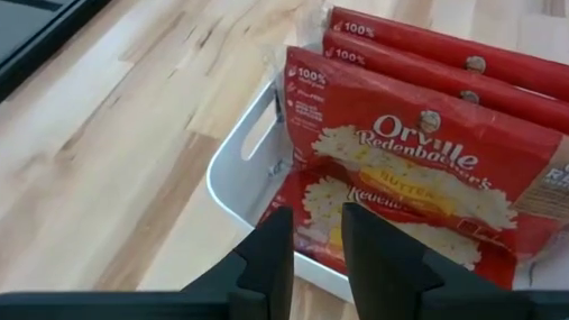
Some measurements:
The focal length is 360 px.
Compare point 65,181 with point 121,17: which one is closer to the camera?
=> point 65,181
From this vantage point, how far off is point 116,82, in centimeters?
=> around 40.2 centimeters
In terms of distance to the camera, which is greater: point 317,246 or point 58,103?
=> point 58,103
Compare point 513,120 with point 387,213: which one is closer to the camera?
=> point 513,120
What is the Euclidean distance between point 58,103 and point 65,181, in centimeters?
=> around 10.2 centimeters
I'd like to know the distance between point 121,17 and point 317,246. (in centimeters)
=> around 40.5 centimeters
